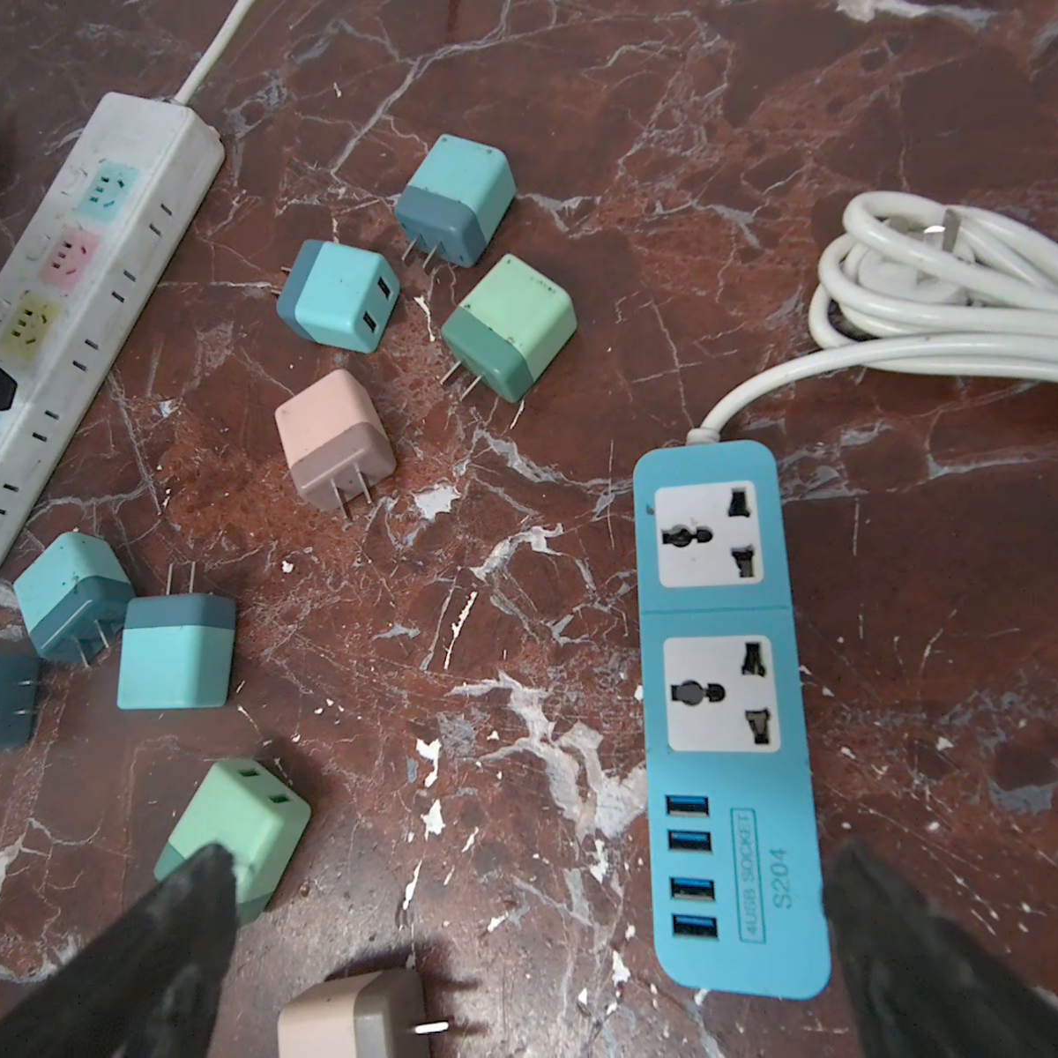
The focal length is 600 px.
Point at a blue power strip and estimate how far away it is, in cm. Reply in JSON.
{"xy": [732, 813], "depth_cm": 18.3}
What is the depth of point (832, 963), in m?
0.192
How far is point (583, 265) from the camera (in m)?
0.282
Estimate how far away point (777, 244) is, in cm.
25.9
